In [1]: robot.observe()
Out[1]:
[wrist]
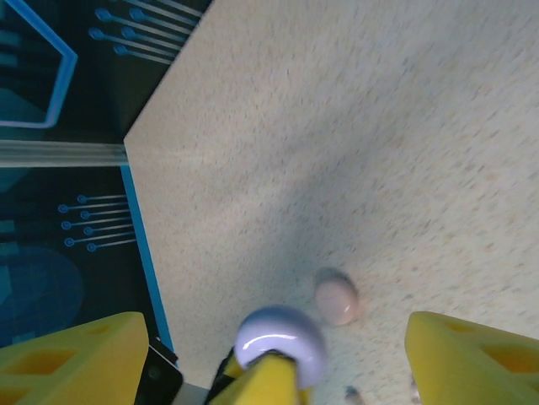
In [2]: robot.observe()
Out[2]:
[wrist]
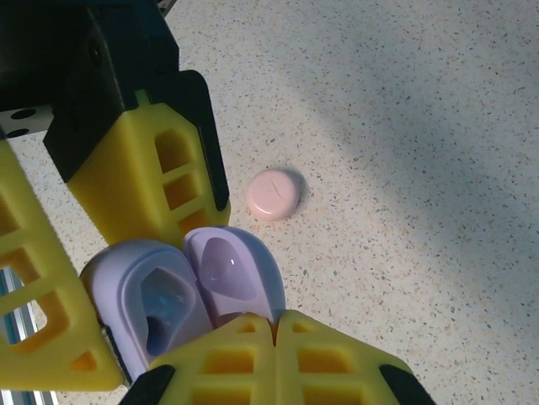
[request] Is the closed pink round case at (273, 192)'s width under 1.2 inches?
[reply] No.
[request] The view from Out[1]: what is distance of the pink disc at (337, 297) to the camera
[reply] It's roughly 13.1 inches from the lens.
